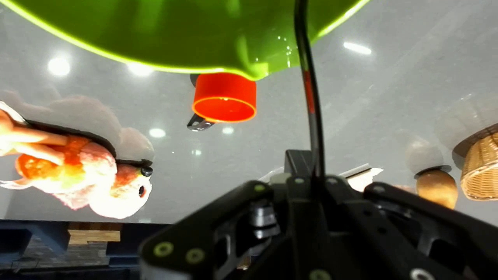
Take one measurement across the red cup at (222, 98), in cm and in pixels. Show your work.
Physical span: about 5.8 cm
Edges: (193, 98), (256, 98)
Apparent span = 256 - 193 = 63 px
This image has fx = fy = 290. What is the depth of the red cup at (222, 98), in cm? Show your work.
Depth = focal length * physical span / apparent span = 290 * 5.8 / 63 = 26.7 cm
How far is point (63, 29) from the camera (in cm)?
13.8
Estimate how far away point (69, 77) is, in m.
0.280
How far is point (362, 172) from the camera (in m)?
0.533
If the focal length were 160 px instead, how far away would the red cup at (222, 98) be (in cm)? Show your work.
Depth = focal length * physical span / apparent span = 160 * 5.8 / 63 = 14.7 cm
